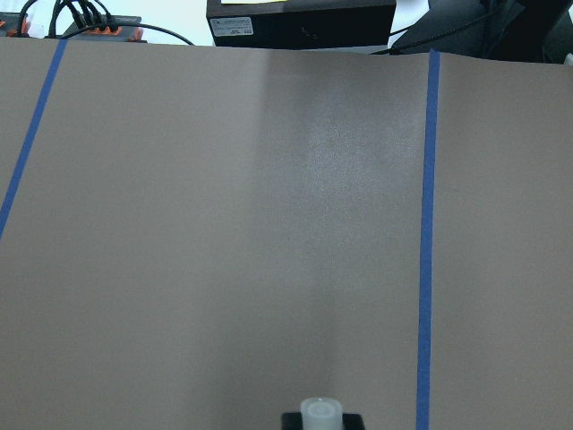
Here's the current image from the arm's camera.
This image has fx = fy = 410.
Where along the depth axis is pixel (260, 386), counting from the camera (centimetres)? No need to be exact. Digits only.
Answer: 34
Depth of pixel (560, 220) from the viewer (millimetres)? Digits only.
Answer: 362
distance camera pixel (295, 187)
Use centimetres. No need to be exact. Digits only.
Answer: 39
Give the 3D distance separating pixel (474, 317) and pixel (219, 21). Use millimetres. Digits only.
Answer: 432
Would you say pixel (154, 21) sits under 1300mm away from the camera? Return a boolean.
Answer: True
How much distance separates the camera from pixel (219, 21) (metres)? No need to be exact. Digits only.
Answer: 0.51
